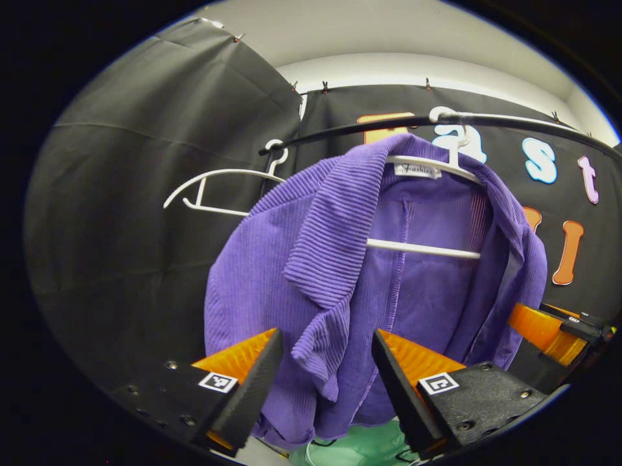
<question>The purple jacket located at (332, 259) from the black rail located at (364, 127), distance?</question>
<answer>0.119 m</answer>
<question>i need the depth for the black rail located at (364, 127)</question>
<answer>0.132 m</answer>
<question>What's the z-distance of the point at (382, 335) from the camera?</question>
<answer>0.097 m</answer>
